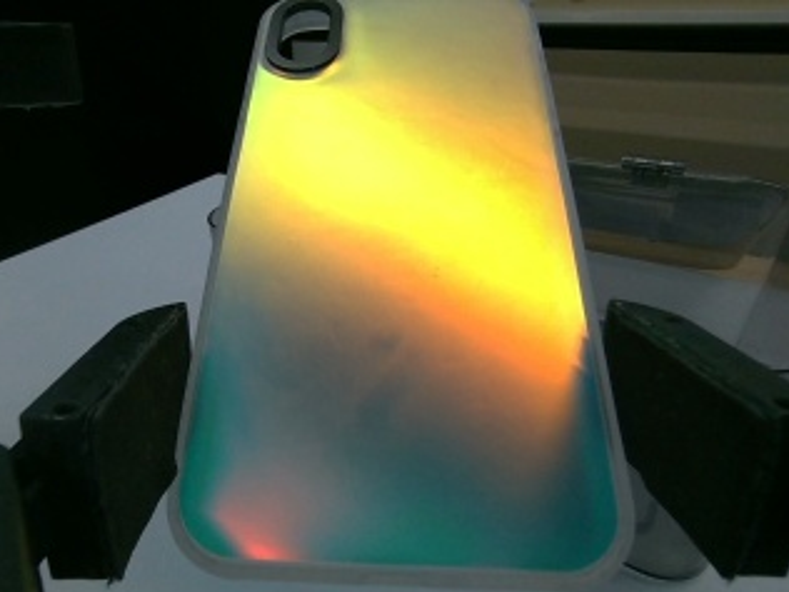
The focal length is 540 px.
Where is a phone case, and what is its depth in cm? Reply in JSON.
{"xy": [408, 286], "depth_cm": 9.9}
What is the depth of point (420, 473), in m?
0.085
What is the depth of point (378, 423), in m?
0.088
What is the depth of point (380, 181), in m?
0.117
